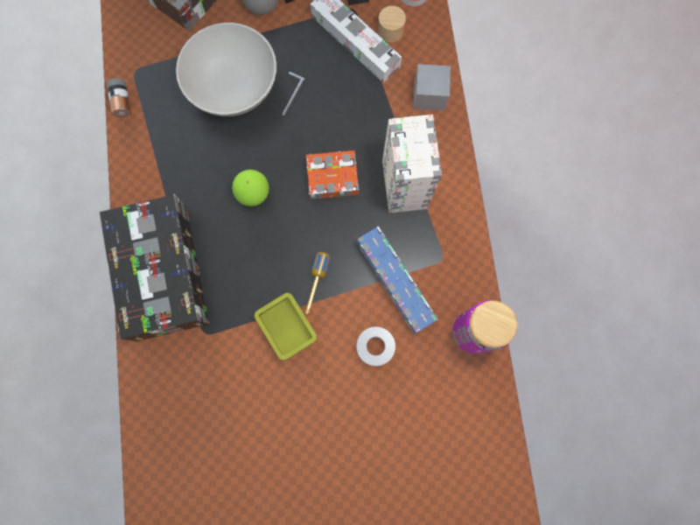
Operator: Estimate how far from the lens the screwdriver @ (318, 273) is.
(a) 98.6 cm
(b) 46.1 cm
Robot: a
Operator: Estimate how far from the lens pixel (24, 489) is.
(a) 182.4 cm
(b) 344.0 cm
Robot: a
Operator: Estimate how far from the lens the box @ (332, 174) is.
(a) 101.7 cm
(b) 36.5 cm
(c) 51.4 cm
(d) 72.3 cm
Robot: a
